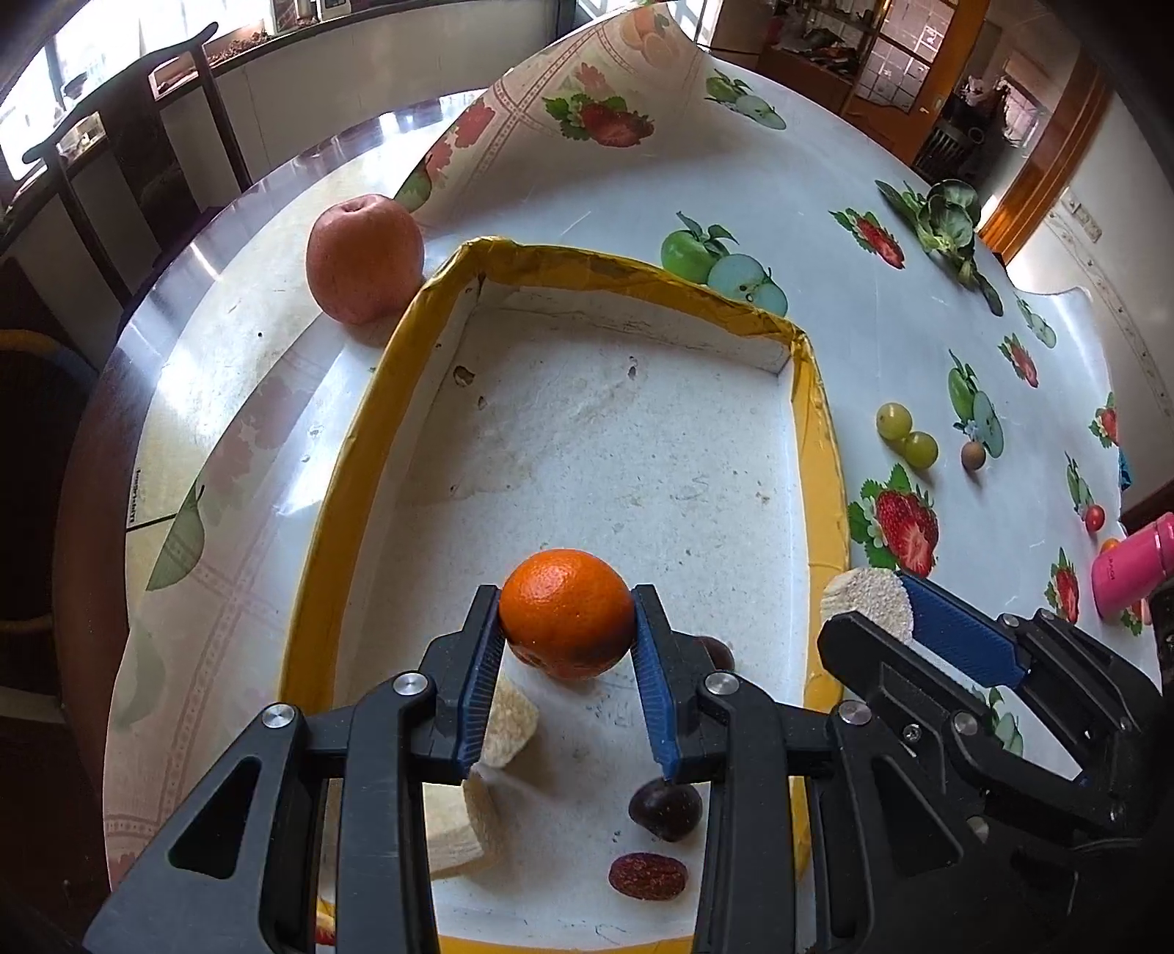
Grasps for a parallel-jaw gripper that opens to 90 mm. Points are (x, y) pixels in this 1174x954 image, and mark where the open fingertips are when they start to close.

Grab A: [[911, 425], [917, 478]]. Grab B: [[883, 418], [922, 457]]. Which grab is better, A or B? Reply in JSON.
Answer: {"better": "A", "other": "too_narrow"}

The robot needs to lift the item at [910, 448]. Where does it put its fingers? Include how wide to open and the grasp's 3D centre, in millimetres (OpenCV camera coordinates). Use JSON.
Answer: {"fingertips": [[858, 414], [941, 459]], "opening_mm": 83, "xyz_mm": [218, -28, 230]}

